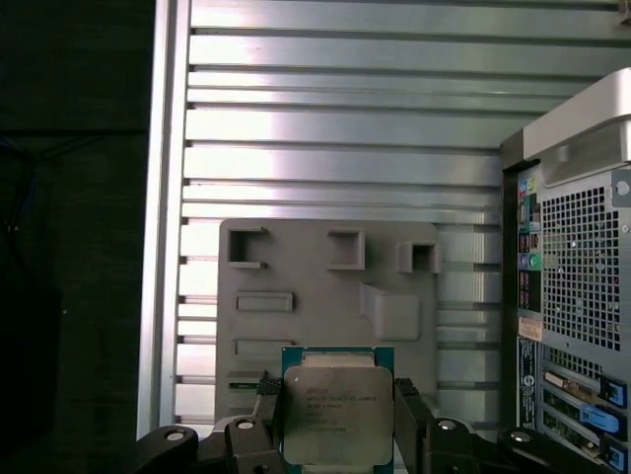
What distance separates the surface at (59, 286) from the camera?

From the lens, the surface at (59, 286) is about 1212 mm away.

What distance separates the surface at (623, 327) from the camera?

From the lens, the surface at (623, 327) is about 247 mm away.

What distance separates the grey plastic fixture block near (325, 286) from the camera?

From the lens, the grey plastic fixture block near (325, 286) is about 388 mm away.

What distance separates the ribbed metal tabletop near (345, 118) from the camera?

From the lens, the ribbed metal tabletop near (345, 118) is about 403 mm away.

